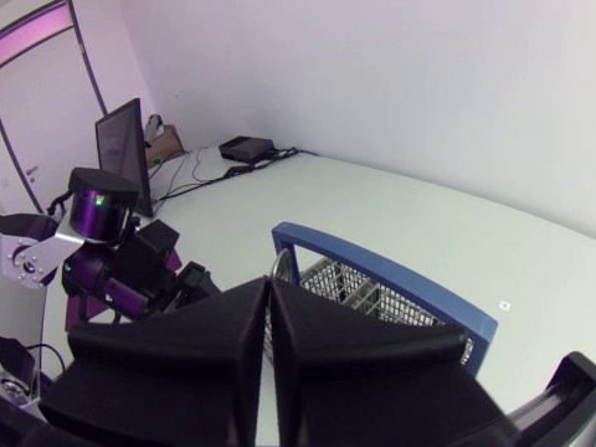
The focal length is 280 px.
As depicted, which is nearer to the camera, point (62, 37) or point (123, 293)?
point (123, 293)

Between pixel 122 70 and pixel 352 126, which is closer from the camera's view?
pixel 352 126

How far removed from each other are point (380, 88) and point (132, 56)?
2455mm

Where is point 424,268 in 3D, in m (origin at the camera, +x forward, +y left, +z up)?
(0.439, -0.213, -0.077)

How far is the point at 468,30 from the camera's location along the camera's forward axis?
36.9cm

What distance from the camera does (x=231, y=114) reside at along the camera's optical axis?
1232mm

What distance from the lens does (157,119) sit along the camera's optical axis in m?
1.170

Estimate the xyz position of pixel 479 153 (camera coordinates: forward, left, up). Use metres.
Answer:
(0.514, -0.403, 0.146)

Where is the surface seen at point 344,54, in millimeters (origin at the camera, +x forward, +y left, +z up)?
(627, -129, 432)

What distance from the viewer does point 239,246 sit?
2.002ft

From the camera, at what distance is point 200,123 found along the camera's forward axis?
1.566m

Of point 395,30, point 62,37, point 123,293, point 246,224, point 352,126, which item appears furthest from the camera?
point 62,37

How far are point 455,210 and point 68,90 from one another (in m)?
2.797

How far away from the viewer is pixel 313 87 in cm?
77.9

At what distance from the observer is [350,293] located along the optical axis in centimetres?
29.9

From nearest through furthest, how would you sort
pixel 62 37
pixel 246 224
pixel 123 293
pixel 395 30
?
pixel 123 293, pixel 395 30, pixel 246 224, pixel 62 37

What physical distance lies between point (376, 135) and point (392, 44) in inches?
10.22

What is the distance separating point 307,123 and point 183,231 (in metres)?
0.527

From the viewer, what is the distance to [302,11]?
61.9 centimetres

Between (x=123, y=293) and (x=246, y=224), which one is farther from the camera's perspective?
(x=246, y=224)

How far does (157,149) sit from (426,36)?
2067 mm

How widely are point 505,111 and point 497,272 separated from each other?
1.014 ft

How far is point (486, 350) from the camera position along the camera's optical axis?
127mm
